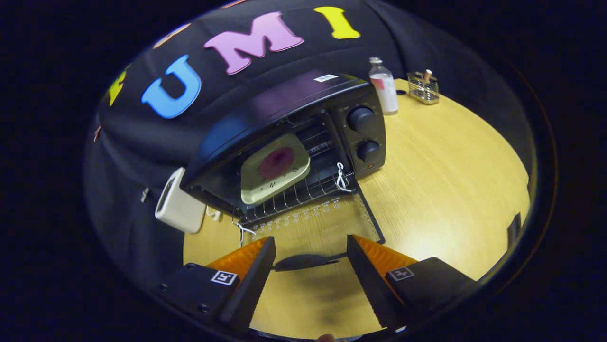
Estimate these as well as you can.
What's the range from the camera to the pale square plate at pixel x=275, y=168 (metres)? approx. 0.288 m
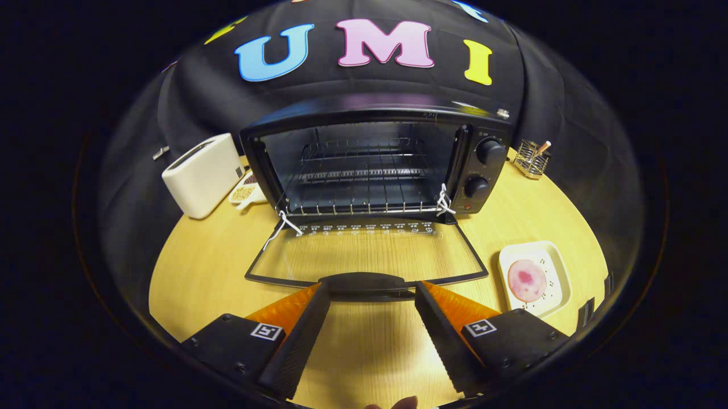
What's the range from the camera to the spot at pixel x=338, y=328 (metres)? approx. 0.180 m
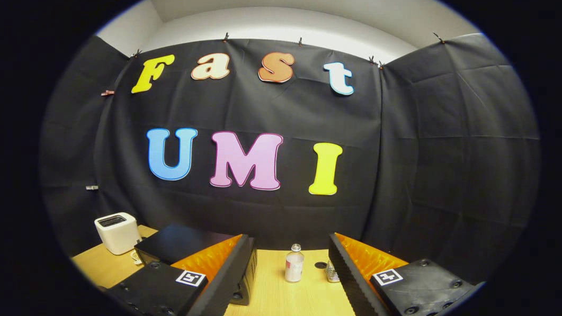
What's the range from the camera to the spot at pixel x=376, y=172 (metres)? approx. 0.920 m
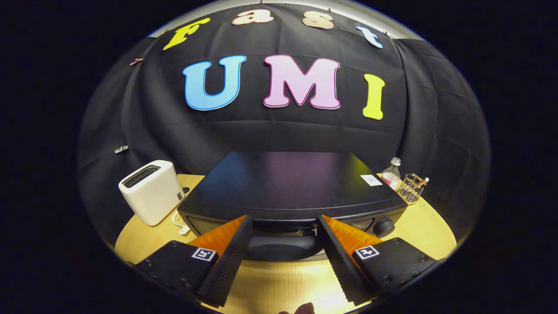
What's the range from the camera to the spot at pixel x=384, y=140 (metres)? approx. 0.702 m
